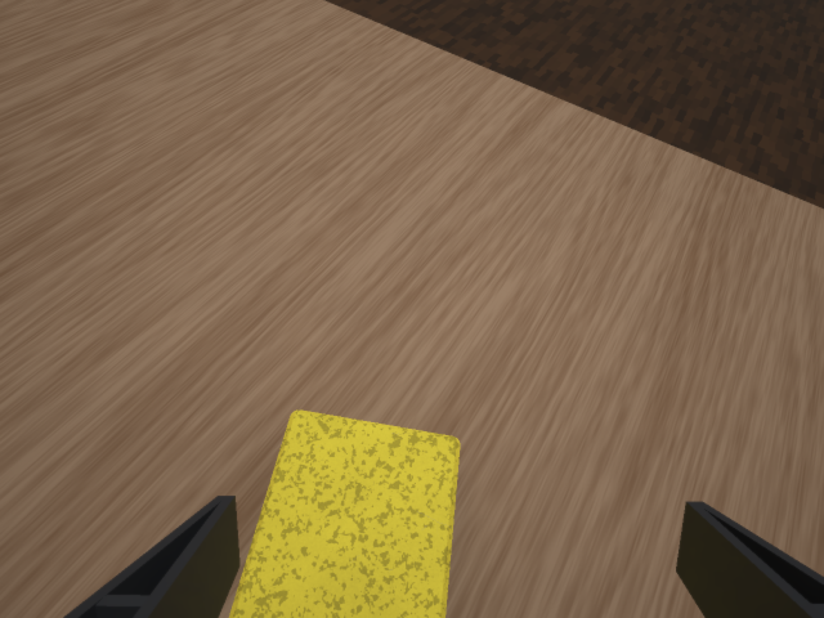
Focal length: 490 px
Shift needed to aim at the spot at pixel (612,126), excluding any forward motion? (Unit: mm) Use signs: + is right and up.
Answer:
+141, +119
Say the depth of the sponge. (Unit: mm)
Answer:
171
If I want the jaws centered on the spot at pixel (274,70) vertically in the wrist view, how far up or down do I go? (Unit: mm) Positive means up.
Answer:
+161
lateral delta fingertips to the sponge
(Unit: mm) Count right as positive.
Answer:
-30
From this vantage point, how far off is the spot at pixel (663,471)? (Unit: mm)
Answer:
220
